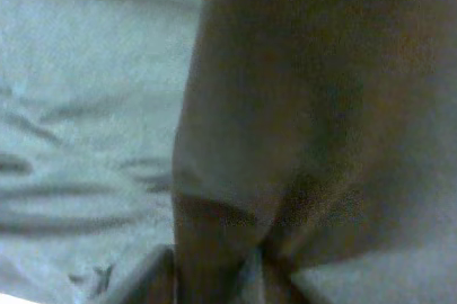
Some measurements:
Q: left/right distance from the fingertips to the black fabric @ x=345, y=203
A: right: 53 millimeters
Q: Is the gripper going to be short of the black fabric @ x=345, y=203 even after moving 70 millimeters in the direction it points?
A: no
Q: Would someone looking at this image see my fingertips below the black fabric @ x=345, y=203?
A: yes
